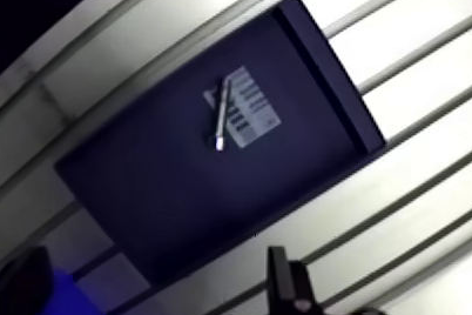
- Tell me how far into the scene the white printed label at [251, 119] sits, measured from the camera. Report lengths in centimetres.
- Approx. 32.2 cm
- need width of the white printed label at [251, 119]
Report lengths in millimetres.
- Approx. 30 mm
